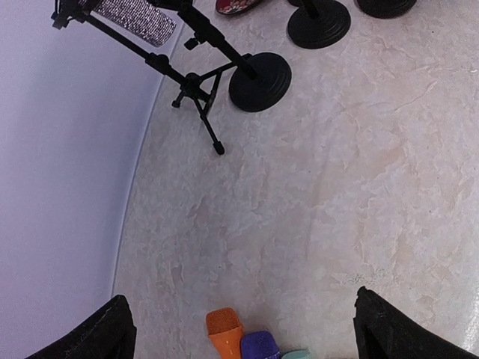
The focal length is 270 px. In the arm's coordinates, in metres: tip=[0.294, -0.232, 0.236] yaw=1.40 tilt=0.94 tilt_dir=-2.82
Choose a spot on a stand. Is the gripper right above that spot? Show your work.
Stand: pixel (319, 22)
Going straight down, the gripper lands at: (351, 276)
Gap right in the image ≈ 0.026 m (measured parallel to the ground, though from here the point appears left of the landing spot)
Gap up in the image ≈ 0.377 m
Image right, in the arm's axes = (cos(yaw), sin(yaw)) = (cos(1.40), sin(1.40)) = (0.170, 0.985)
Image up, in the arm's axes = (-sin(yaw), cos(yaw)) = (-0.985, 0.170)
Move = gap right × image right + gap up × image up = 0.026 × (0.170, 0.985) + 0.377 × (-0.985, 0.170) = (-0.367, 0.090) m
Target = tip + move = (0.294, -0.232) + (-0.367, 0.090) = (-0.073, -0.142) m
Distance to move = √((-0.367)² + 0.090²) = 0.378 m
Lined up (within 0.02 m)? 0.378 ≥ 0.02, so no
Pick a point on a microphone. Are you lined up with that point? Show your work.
Microphone: pixel (140, 18)
Going straight down, the gripper lands at: (351, 276)
Gap right in the image ≈ -0.107 m
Gap up in the image ≈ 0.244 m
Image right, in the arm's axes = (cos(yaw), sin(yaw)) = (cos(1.40), sin(1.40)) = (0.170, 0.985)
Image up, in the arm's axes = (-sin(yaw), cos(yaw)) = (-0.985, 0.170)
Move = gap right × image right + gap up × image up = -0.107 × (0.170, 0.985) + 0.244 × (-0.985, 0.170) = (-0.259, -0.064) m
Target = tip + move = (0.294, -0.232) + (-0.259, -0.064) = (0.035, -0.296) m
Distance to move = √((-0.259)² + (-0.064)²) = 0.267 m
Lined up (within 0.02 m)? 0.267 ≥ 0.02, so no
